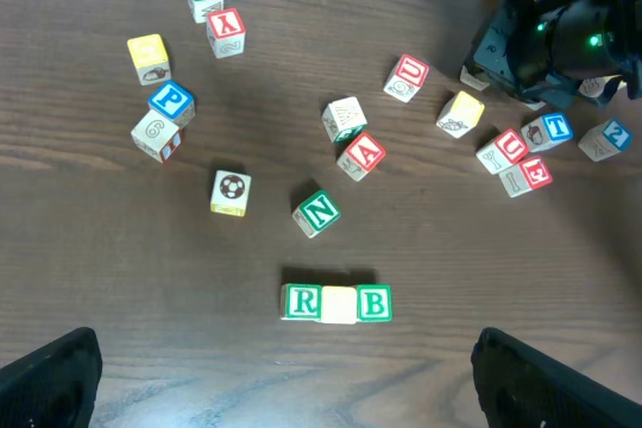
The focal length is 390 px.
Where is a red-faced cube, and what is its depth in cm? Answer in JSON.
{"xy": [408, 75], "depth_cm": 38.8}
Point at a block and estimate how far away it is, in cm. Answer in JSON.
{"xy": [146, 46], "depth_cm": 34.7}
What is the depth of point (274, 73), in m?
0.397
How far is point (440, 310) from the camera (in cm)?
36.4
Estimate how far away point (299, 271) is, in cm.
35.1
